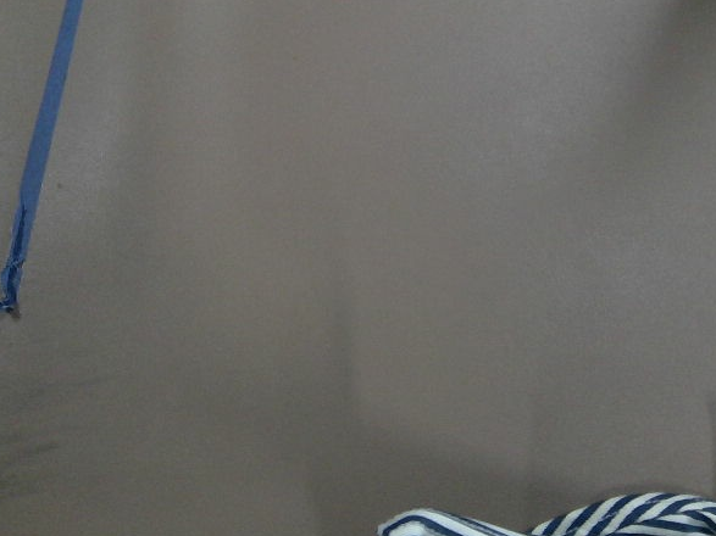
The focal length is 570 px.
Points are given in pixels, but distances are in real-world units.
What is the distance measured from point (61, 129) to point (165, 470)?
6.89 inches

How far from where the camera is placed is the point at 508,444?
0.229 m

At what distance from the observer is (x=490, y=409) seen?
234 millimetres

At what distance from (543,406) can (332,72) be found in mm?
193

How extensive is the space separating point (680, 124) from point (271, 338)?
22.8cm

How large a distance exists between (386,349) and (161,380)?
0.095m

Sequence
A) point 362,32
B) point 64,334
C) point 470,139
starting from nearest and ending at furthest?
1. point 64,334
2. point 470,139
3. point 362,32

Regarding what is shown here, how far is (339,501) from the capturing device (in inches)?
8.73

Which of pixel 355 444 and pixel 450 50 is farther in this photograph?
pixel 450 50

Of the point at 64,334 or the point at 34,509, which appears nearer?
the point at 34,509

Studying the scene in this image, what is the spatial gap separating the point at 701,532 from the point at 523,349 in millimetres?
93

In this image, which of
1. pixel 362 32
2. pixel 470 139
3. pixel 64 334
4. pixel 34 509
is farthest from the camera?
pixel 362 32

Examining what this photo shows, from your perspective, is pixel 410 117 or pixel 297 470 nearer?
pixel 297 470

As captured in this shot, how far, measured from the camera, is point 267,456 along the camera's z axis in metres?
0.228

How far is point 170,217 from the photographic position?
267mm

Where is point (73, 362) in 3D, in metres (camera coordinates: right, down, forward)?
(-0.120, 0.040, 0.243)

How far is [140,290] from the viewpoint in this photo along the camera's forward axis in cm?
25.4

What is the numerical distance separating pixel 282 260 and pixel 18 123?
154mm

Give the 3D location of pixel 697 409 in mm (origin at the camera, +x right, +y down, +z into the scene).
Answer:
(142, 59, 233)

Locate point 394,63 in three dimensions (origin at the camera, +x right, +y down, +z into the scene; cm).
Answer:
(1.9, -10.7, 29.8)

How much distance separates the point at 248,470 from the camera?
22.6 cm

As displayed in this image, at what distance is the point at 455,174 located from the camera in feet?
0.898

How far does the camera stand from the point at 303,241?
0.262m
